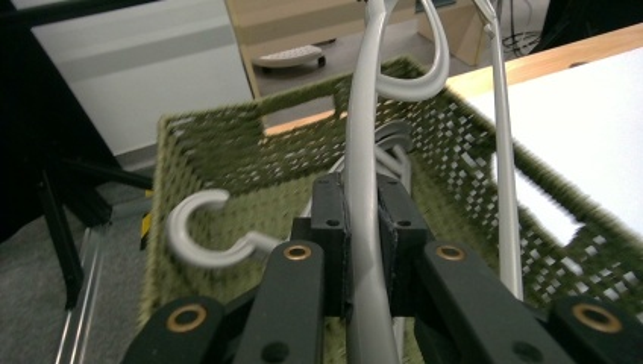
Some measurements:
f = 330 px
<question>Measure how far the loose hook near 181,237 and the spot at 331,226 are from each other. Measure in centimetres. Digits only.</question>
<answer>17.7</answer>
<question>What distance is there between the spot at 384,188 and the spot at 558,244? Measure in centimetres. Digits only.</question>
<answer>18.0</answer>
<question>How far are the spot at 367,281 and the spot at 595,143 from each other? Measure in centimetres. Digits only.</question>
<answer>44.2</answer>
<question>From the spot at 114,62, how far is the spot at 163,276? Measure in centimetres. Digits only.</question>
<answer>125.7</answer>
<question>Of the spot at 114,62 and the spot at 163,276, which is a longer way from the camera?</question>
<answer>spot at 114,62</answer>
<question>Is the gap between the camera and the loose hook near 181,237 smaller than 40 cm?</question>
<answer>Yes.</answer>
<question>Depth to the spot at 367,281, please. Measure in centimetres. Digits only.</question>
<answer>8.0</answer>
